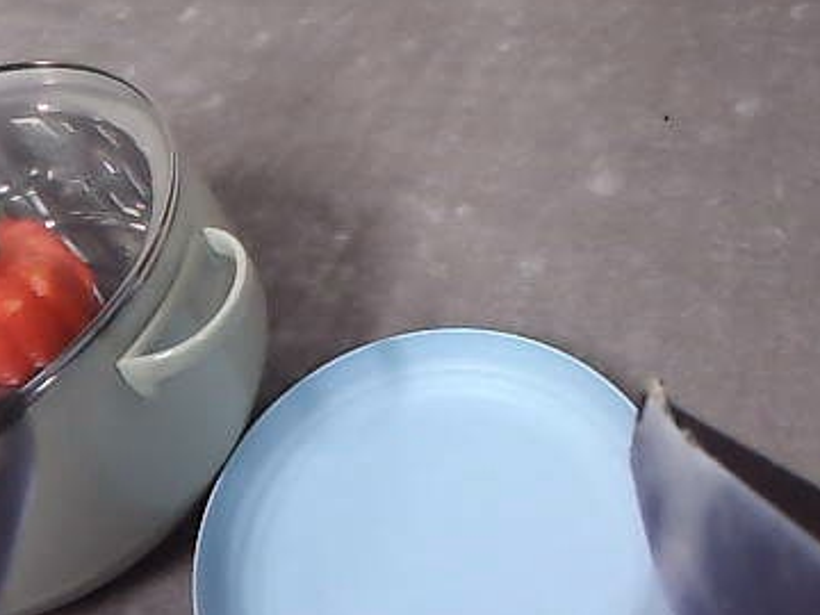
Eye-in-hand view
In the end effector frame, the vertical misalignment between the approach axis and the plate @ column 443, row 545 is 207 mm down.
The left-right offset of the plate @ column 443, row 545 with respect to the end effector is 45 mm right.
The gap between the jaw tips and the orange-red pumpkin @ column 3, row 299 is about 361 mm.
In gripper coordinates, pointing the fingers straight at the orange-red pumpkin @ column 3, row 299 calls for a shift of 148 mm left and 127 mm down.
